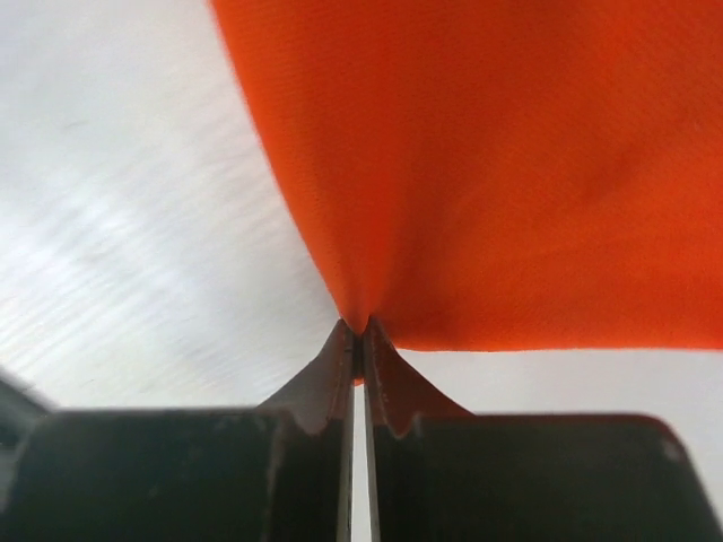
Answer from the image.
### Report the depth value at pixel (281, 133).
118 millimetres, roughly.

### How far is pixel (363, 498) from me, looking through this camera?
214 millimetres.

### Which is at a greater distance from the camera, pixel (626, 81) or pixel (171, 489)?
Looks like pixel (626, 81).

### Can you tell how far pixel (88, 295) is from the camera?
Maybe 151 millimetres.

